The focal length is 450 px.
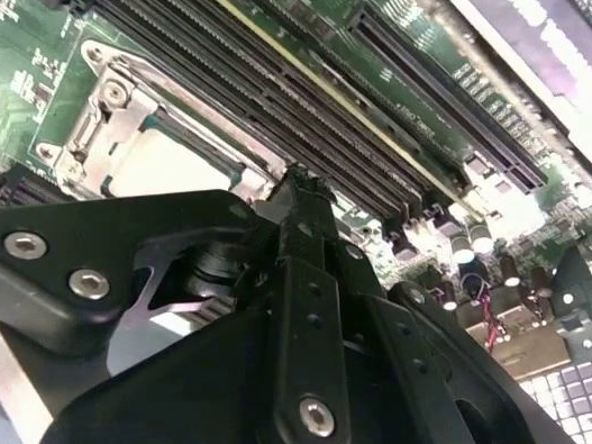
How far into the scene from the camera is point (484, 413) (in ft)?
0.30

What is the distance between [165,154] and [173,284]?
3.07 inches

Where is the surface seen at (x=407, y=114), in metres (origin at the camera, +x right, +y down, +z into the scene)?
(0.038, -0.037, 0.156)

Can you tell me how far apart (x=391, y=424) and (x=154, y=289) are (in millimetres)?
54

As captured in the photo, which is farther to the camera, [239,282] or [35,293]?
[239,282]

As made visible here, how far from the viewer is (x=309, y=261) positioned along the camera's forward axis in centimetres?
10.5

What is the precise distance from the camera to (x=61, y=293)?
0.07 metres

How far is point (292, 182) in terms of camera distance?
144 mm

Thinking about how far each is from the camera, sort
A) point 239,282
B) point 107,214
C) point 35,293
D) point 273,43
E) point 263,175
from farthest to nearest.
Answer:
point 263,175, point 273,43, point 239,282, point 107,214, point 35,293

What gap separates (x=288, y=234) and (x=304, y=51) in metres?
0.06

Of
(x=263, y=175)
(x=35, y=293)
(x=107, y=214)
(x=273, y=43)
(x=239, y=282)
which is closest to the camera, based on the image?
(x=35, y=293)

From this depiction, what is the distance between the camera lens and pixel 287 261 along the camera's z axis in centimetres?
9.6

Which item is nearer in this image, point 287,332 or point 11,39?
point 287,332

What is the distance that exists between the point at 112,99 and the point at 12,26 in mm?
41

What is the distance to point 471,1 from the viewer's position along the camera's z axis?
6.7 cm

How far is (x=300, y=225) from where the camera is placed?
0.12m

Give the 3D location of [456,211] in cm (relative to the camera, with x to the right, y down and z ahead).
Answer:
(5.9, -0.4, 16.7)

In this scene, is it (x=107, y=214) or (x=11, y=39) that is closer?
(x=107, y=214)

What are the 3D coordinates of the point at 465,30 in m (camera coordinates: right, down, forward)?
(0.026, -0.030, 0.070)

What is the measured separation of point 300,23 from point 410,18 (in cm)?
3.3

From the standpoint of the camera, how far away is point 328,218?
0.14 meters

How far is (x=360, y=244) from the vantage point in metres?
0.20

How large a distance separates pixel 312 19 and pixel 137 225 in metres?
0.09
